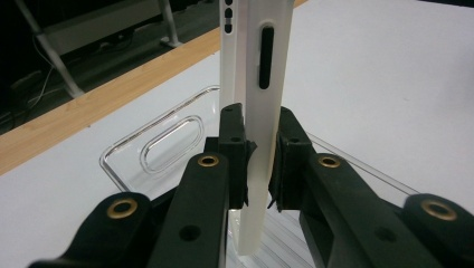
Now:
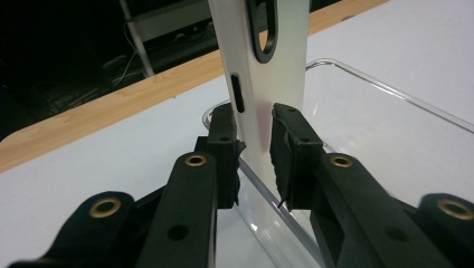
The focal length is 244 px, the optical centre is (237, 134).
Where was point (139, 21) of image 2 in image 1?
[50, 33]
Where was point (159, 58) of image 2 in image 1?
[83, 71]
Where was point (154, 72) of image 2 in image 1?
[79, 87]
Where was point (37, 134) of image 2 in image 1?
out of view
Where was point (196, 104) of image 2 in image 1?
[112, 130]
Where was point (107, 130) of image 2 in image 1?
[14, 171]
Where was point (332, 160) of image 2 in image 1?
on the gripper
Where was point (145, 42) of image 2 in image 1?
[63, 56]
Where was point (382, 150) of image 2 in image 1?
hidden
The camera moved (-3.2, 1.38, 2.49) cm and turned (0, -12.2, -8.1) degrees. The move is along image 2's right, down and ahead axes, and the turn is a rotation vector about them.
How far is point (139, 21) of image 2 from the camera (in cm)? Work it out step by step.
In image 1: (50, 33)
Lens distortion: small
Corrected for the turn = (50, 33) rotated by (0, 12.2, 8.1) degrees = (135, 26)
Shift in y = 26 - 21 = 5 px, too small to triangulate
Depth by eye ≈ 139.4 cm
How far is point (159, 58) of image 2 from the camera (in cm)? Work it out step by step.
In image 1: (83, 71)
Lens distortion: small
Corrected for the turn = (83, 71) rotated by (0, 12.2, 8.1) degrees = (157, 61)
Shift in y = 61 - 58 = 3 px, too small to triangulate
Depth by eye ≈ 175.4 cm
